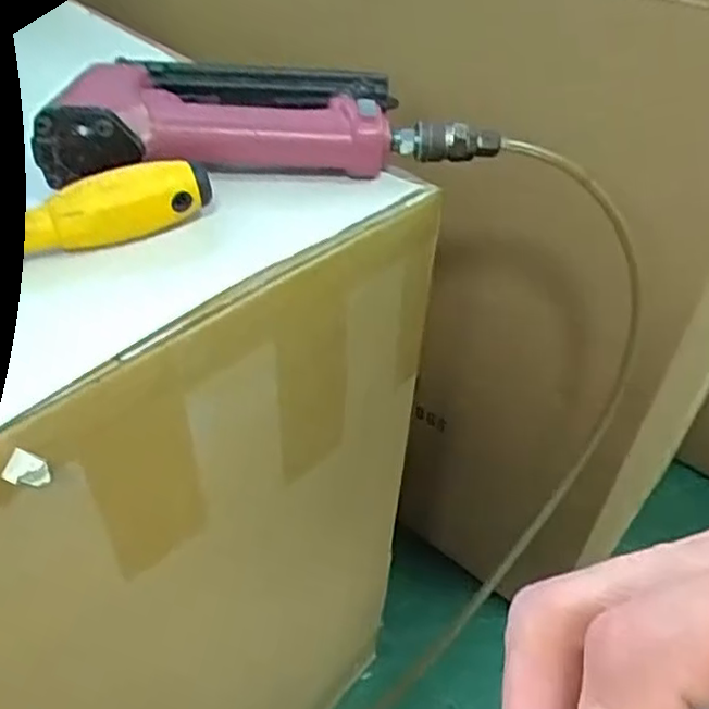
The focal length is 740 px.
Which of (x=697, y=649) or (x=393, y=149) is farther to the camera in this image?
(x=393, y=149)

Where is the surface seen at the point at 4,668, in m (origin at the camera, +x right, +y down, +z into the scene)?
(-0.168, 0.151, 0.355)

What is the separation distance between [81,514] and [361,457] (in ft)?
0.790

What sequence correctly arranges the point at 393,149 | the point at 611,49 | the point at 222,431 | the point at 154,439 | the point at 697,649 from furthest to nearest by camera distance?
the point at 611,49 > the point at 393,149 > the point at 222,431 > the point at 154,439 > the point at 697,649

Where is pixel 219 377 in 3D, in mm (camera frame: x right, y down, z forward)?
(-66, 11, 360)

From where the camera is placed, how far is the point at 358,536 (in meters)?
0.610

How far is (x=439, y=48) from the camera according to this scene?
1.820 feet

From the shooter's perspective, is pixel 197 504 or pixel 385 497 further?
pixel 385 497

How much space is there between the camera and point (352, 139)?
409 mm

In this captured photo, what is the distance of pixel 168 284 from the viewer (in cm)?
55.8

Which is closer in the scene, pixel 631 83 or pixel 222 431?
pixel 222 431

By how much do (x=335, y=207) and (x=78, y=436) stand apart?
0.206 meters

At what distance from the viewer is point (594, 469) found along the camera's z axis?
65.0 cm

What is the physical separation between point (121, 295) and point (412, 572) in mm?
518

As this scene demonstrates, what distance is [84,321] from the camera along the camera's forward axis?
1.911 ft

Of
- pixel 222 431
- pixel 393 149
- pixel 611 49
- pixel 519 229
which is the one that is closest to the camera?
pixel 222 431

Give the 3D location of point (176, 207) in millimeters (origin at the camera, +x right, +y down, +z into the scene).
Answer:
(-92, -76, 380)

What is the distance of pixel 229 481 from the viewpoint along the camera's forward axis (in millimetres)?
414

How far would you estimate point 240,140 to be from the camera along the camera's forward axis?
40.6 cm

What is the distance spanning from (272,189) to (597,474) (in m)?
0.401

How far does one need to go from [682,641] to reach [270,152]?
1.134 ft

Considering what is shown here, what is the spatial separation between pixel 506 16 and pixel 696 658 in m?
0.456

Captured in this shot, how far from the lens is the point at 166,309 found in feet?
1.886
